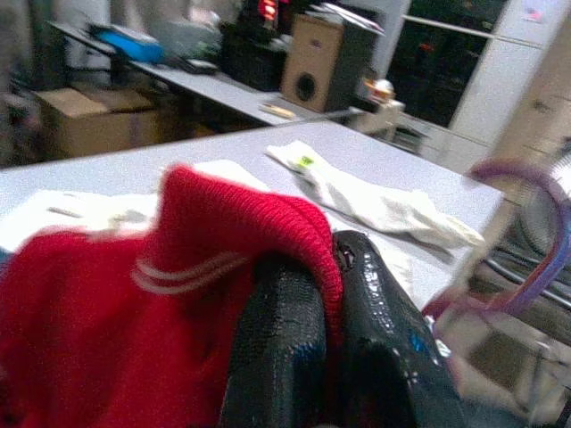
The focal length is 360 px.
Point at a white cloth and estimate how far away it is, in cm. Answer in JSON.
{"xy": [389, 209], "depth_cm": 75.4}
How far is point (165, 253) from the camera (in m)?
0.093
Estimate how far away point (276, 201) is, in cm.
7.3
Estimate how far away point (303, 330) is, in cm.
6.0
